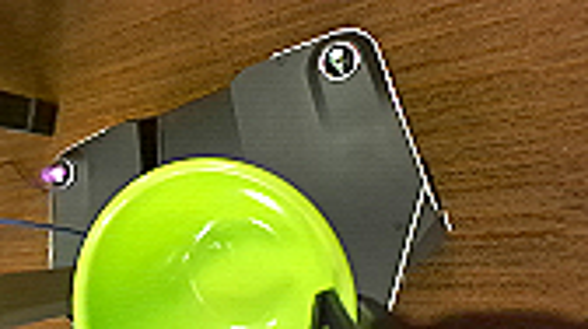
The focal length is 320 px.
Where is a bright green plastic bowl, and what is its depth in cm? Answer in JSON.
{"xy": [211, 253], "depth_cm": 16.3}
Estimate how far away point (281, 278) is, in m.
0.161
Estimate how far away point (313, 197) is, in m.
0.416
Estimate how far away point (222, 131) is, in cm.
53.6
